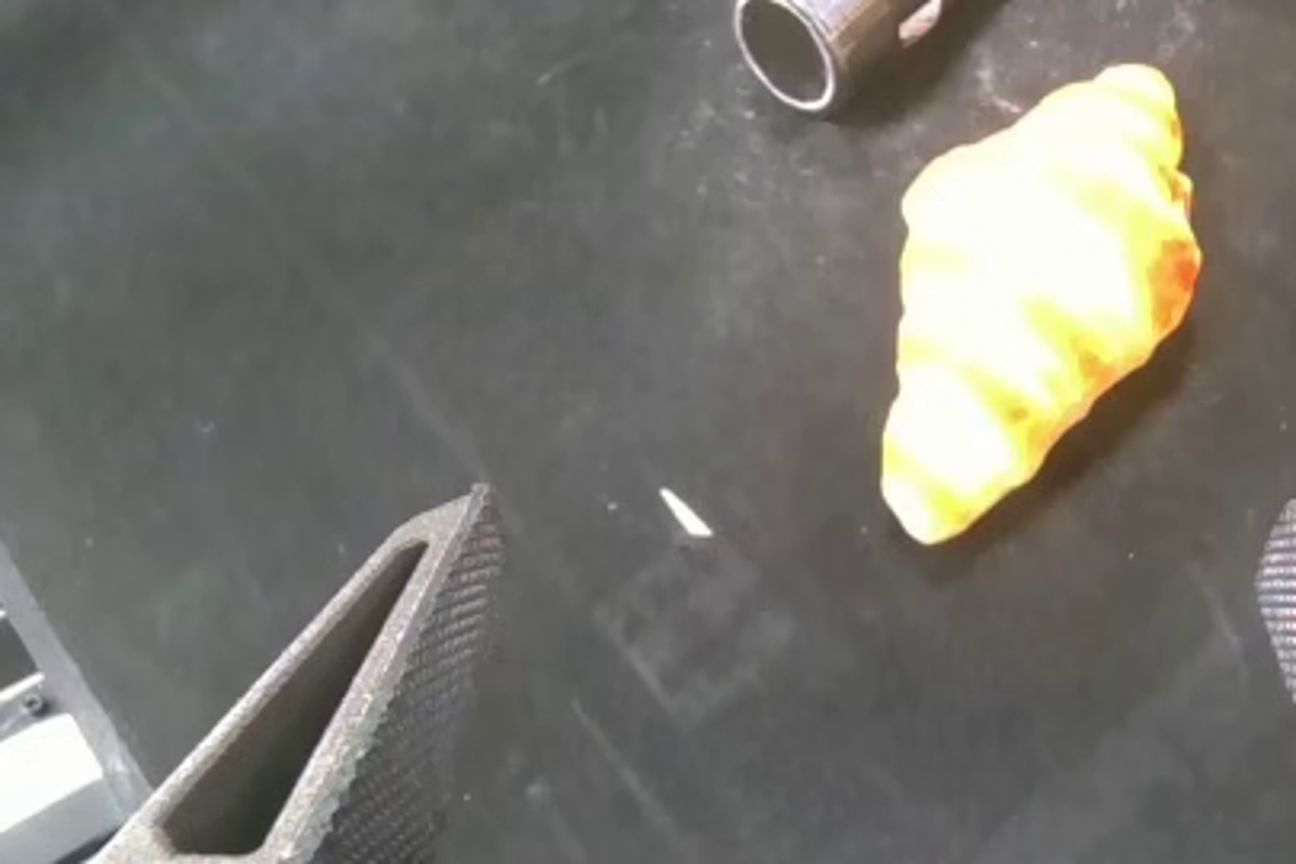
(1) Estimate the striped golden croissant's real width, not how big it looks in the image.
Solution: 80 millimetres
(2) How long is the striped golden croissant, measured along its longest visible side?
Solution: 118 millimetres
